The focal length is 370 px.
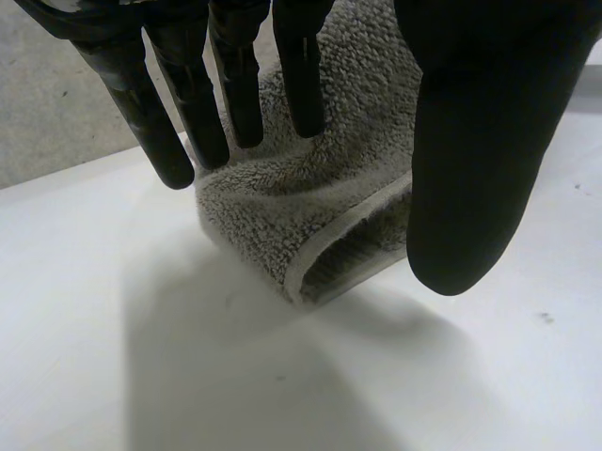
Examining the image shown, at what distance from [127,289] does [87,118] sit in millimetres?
366

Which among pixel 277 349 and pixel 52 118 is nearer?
pixel 277 349

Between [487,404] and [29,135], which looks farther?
[29,135]

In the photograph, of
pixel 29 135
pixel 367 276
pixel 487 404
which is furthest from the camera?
pixel 29 135

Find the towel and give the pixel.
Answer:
(301, 201)

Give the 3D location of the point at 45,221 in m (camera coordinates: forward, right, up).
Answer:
(0.428, -0.300, 0.009)

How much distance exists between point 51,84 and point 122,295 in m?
0.392

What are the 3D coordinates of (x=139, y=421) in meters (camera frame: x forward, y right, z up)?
(0.215, -0.095, -0.113)

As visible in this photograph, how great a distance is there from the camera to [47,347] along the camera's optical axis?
27.1 cm

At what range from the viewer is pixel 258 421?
206mm

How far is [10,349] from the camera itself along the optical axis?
274mm

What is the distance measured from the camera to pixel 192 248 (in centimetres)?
34.5

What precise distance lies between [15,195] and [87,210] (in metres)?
0.154

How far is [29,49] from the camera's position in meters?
0.494

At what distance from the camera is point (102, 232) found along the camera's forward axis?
1.284ft

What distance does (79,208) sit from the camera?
1.459 ft

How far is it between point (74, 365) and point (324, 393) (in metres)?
0.177

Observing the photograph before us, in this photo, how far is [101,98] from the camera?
549mm
